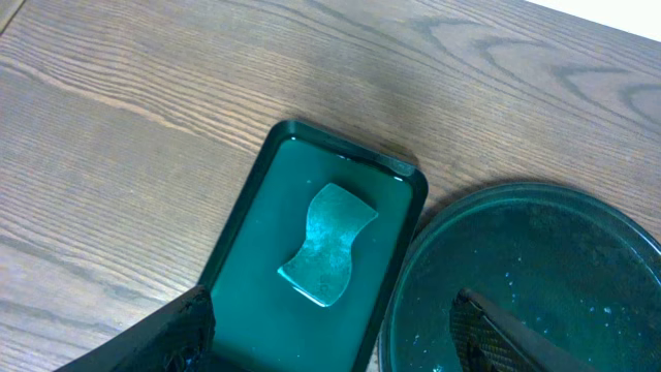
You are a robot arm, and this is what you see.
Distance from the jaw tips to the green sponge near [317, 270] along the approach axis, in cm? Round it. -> 21
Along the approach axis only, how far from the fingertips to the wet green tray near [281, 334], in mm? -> 182
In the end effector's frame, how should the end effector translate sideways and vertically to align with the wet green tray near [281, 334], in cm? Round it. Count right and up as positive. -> [-5, -23]
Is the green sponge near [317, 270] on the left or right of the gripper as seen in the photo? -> left
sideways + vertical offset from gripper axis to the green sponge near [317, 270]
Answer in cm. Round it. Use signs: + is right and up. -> [-2, -17]
